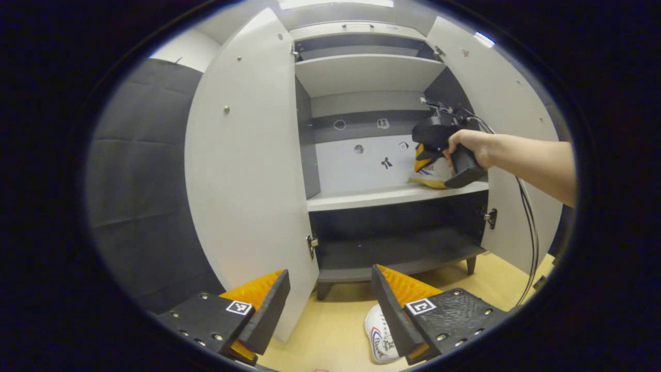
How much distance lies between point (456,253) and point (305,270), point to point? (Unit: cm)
~41cm
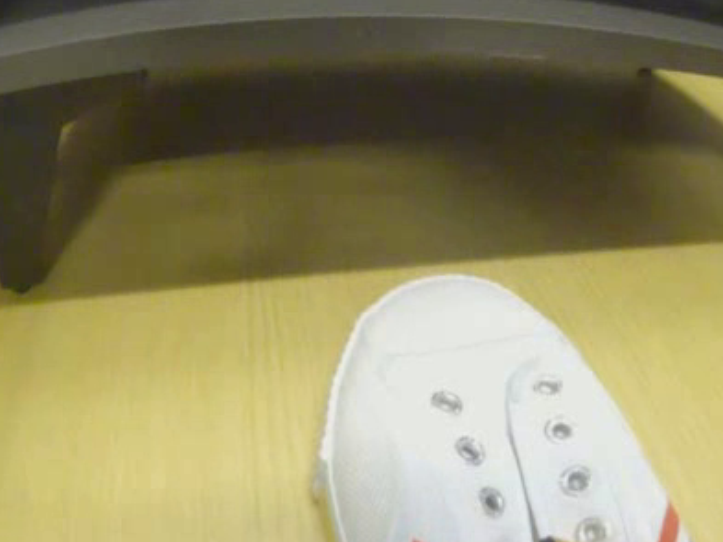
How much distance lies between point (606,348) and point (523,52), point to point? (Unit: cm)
~14cm
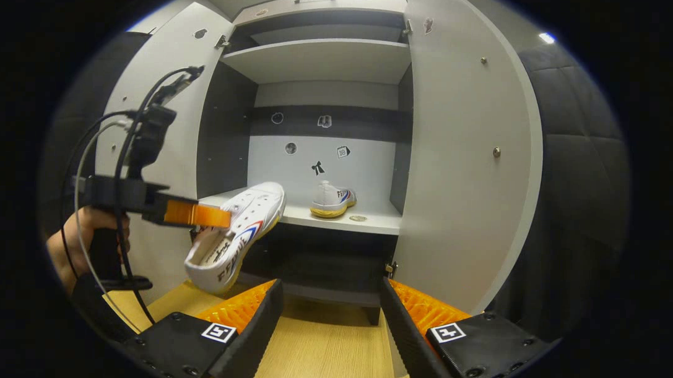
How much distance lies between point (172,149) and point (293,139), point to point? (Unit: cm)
~39cm
